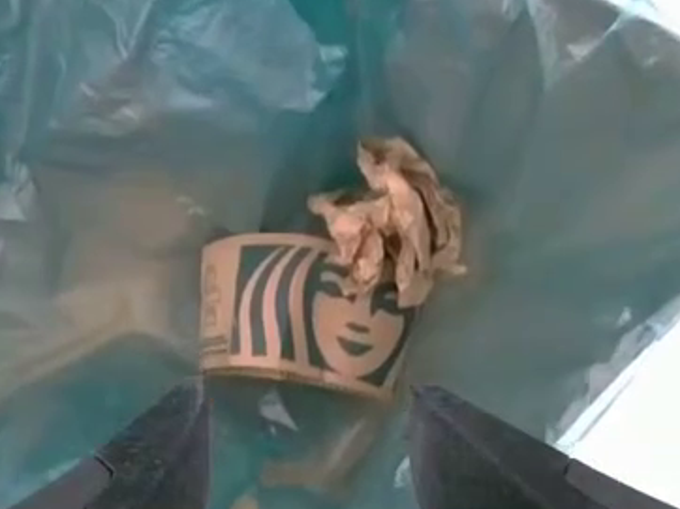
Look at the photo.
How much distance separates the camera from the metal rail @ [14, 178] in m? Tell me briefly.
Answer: There isn't a metal rail in this view.
Give the pixel coordinates of a printed paper cup sleeve.
Answer: [305, 320]
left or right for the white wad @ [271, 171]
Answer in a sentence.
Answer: This image doesn't seem to have a white wad in it.
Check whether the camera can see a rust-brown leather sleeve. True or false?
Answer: False
